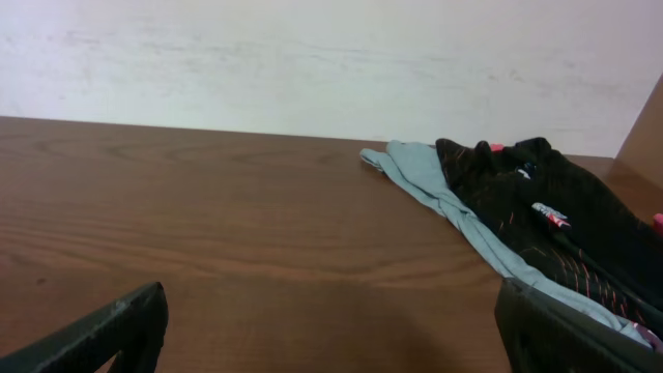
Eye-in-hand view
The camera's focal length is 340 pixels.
1. Give the depth of point (356, 28) relative to the camera.
52.9 centimetres
2. Determine whether point (363, 285) or point (544, 29) is closer to the camera.
point (363, 285)
3. In terms of distance to the camera, which is greater: point (508, 235) or point (294, 58)?
point (294, 58)
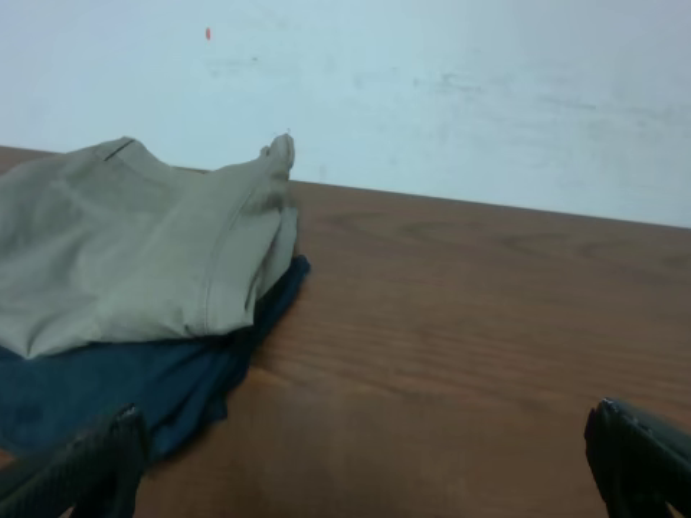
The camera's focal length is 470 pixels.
4. Give the depth of point (318, 464) relative to the camera.
27.0 centimetres
5. Determine whether point (616, 465) or point (588, 394) is closer to the camera.
point (616, 465)
6. In terms of distance to the camera, which is greater: point (399, 38) or point (114, 468)?
point (399, 38)
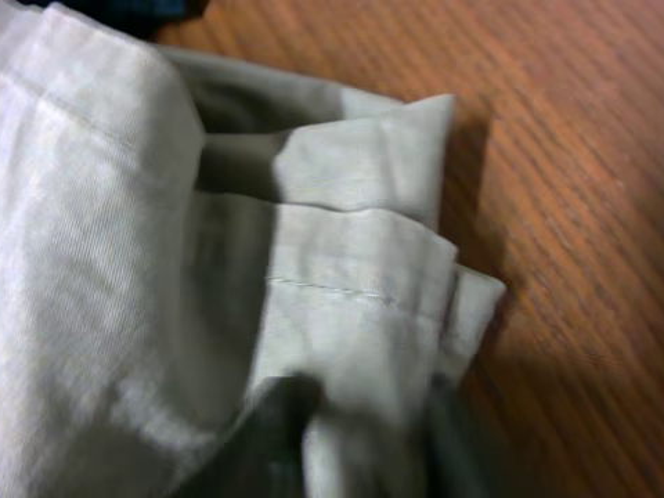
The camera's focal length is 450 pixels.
7. Give the depth of point (183, 133) relative to the camera.
11.3 centimetres
8. Determine whether point (345, 64) or point (173, 284) is closer to the camera.
point (173, 284)
